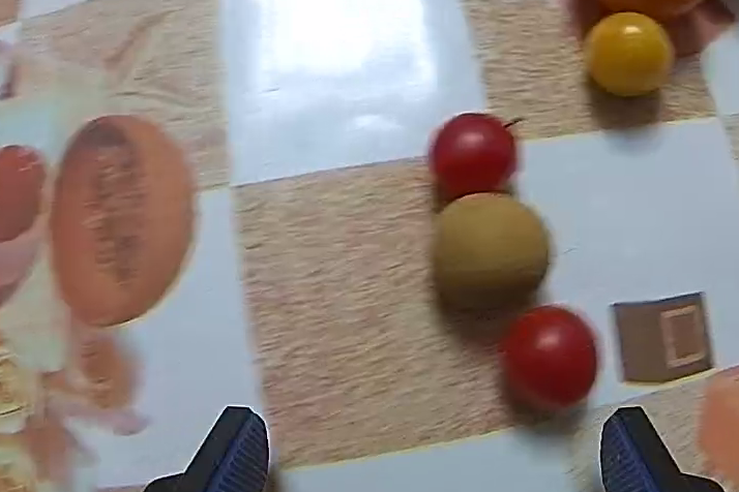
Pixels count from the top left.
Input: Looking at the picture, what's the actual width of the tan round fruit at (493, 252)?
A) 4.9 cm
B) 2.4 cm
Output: B
